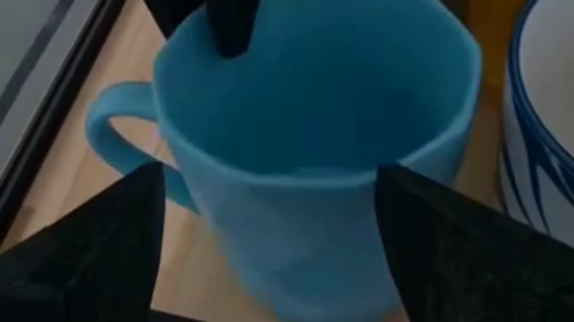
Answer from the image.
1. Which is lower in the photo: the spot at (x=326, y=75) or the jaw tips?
the jaw tips
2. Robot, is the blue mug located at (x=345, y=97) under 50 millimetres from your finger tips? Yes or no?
no
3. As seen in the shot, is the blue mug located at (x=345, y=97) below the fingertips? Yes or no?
no
